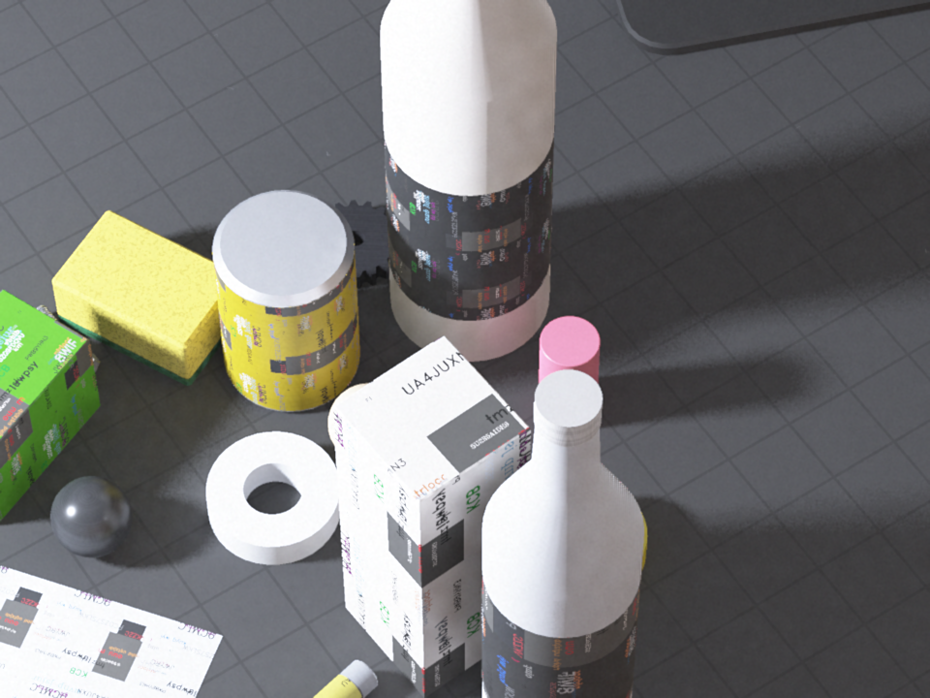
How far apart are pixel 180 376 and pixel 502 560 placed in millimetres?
337

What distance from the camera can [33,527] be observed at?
1893 millimetres

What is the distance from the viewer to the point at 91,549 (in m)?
1.86

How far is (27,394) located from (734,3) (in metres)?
0.49

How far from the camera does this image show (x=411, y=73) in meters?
1.76

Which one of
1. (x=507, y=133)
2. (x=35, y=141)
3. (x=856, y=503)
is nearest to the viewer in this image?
(x=507, y=133)

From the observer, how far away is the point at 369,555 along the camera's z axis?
5.843 ft

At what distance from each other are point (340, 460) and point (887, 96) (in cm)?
47.7

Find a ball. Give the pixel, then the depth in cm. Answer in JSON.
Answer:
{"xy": [91, 517], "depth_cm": 185.0}

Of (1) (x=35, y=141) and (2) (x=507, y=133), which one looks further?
(1) (x=35, y=141)

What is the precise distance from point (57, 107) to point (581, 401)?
0.57m

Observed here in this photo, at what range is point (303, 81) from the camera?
6.743 ft

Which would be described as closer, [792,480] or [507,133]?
[507,133]

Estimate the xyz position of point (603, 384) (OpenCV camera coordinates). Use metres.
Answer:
(0.075, 0.019, 1.941)

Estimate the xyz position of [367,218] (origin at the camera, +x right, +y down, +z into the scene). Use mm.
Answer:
(-54, -73, 1988)

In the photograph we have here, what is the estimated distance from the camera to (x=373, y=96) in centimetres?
204.9

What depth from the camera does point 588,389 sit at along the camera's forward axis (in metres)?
1.58

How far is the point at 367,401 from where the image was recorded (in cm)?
170.2
